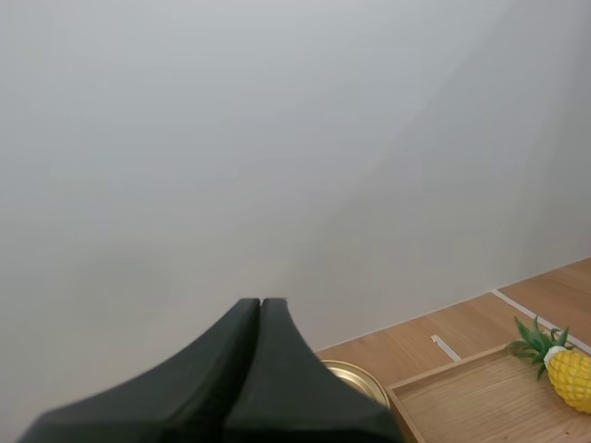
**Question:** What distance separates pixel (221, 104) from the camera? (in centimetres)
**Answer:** 49.8

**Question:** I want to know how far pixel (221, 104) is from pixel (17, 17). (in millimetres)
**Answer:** 235

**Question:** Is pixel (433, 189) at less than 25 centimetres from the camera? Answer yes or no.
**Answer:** no

